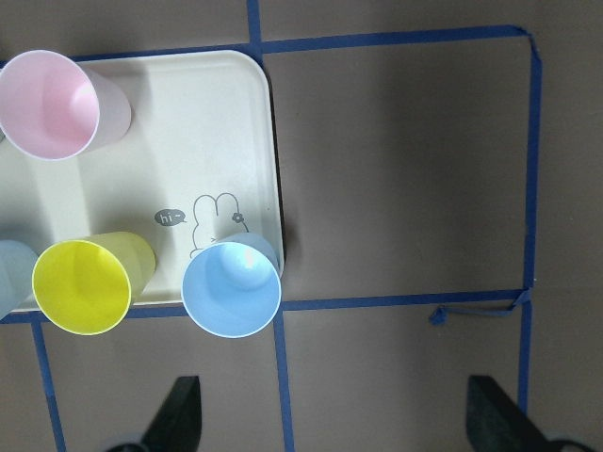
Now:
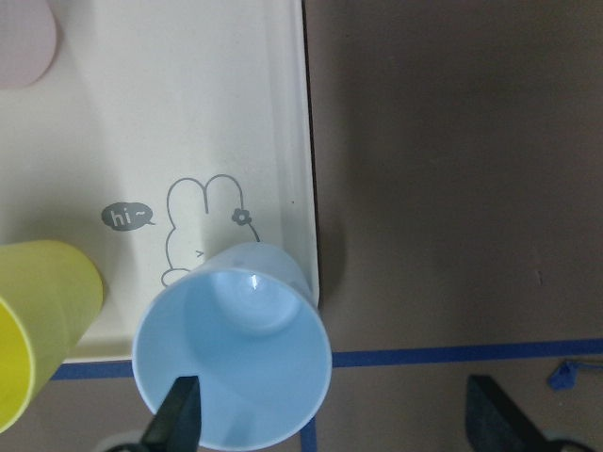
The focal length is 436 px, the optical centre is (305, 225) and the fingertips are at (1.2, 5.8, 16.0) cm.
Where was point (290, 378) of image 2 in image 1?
[264, 304]
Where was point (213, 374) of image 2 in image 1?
[223, 307]
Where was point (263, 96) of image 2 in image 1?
[249, 147]
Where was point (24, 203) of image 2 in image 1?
[109, 210]
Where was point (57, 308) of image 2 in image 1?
[137, 265]
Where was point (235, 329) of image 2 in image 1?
[234, 285]
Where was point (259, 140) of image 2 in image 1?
[247, 173]
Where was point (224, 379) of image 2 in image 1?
[229, 310]
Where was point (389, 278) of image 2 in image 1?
[328, 255]
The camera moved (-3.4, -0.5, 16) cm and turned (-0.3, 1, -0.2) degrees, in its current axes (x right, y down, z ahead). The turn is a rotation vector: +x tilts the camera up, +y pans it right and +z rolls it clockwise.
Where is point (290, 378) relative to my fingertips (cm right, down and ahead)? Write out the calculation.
Match in image 1: (264, 304)
Lens distortion: small
With the camera's turn undone = (264, 304) rotated by (0.3, -1, 0.2) degrees = (256, 302)
Disparity in y = 302 - 378 = -76 px
Pixels from centre = 302 - 225 = 77 px
Depth = (focal length · move down - pixels from centre · move ahead) / disparity = (436 · (-0.5) - 77 · 16) / (-76) = (-218 - 1232) / (-76) = -1450 / (-76) = 19.1 cm
Right of the camera = (x - centre x) · depth / focal length = (290 - 305) · 19.1 / 436 = -0.7 cm
Down from the camera = (y - centre y) · depth / focal length = (378 - 225) · 19.1 / 436 = 6.7 cm
Offset = (right, down, depth) - fingertips = (-0.7, 6.7, 19.1) - (1.2, 5.8, 16.0) = (-1.9, 0.9, 3.1) cm
If I closed now, would that point be between the fingertips? no
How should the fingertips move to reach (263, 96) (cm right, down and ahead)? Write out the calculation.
Match in image 1: (249, 147)
Lens distortion: small
With the camera's turn undone = (249, 147) rotated by (0.3, -1, 0.2) degrees = (241, 144)
Disparity in y = 144 - 96 = 48 px
Pixels from centre = 144 - 225 = -81 px
Depth = (focal length · move down - pixels from centre · move ahead) / disparity = (436 · (-0.5) - (-81) · 16) / 48 = (-218 - (-1296)) / 48 = 1078 / 48 = 22.5 cm
Right of the camera = (x - centre x) · depth / focal length = (263 - 305) · 22.5 / 436 = -2.2 cm
Down from the camera = (y - centre y) · depth / focal length = (96 - 225) · 22.5 / 436 = -6.7 cm
Offset = (right, down, depth) - fingertips = (-2.2, -6.7, 22.5) - (1.2, 5.8, 16.0) = (-3.4, -12.5, 6.5) cm
If I closed now, would that point be between the fingertips? no
